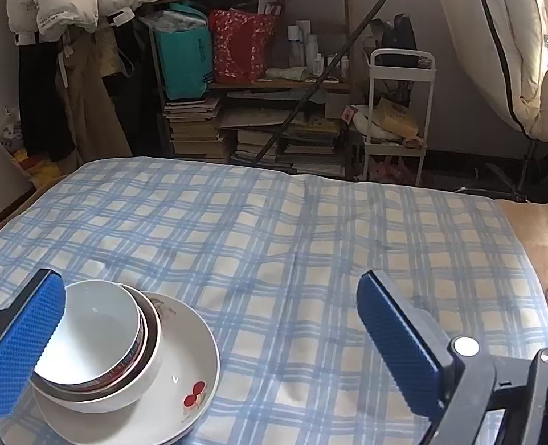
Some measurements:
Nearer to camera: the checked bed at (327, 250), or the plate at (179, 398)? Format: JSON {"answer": "plate"}
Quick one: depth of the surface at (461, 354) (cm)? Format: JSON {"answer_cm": 7}
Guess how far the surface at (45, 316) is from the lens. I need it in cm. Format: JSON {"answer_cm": 9}
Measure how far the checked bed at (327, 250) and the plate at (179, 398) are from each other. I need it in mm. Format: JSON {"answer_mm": 255}
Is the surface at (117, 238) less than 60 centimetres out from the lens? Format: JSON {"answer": true}
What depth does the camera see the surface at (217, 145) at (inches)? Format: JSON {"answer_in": 49}
